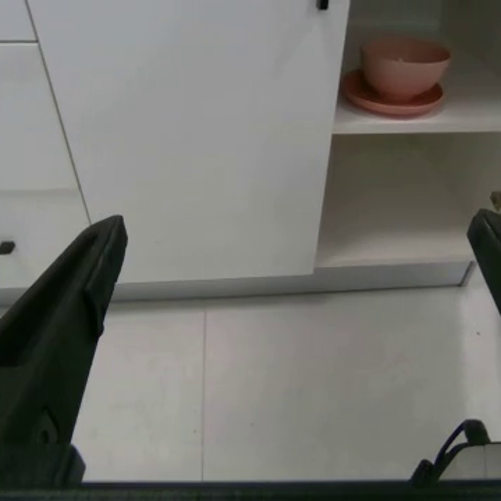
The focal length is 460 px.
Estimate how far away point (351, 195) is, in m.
1.017
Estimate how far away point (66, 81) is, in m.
0.606
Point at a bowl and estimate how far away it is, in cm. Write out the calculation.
Pixel: (416, 75)
Opposite edges: (363, 69), (446, 69)
Size in pixels = 446 - 363 = 83 px
True size: about 12.8 cm
Distance from the camera = focal length * true size / size in pixels = 460 * 12.8 / 83 = 70.9 cm
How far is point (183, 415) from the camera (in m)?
0.782
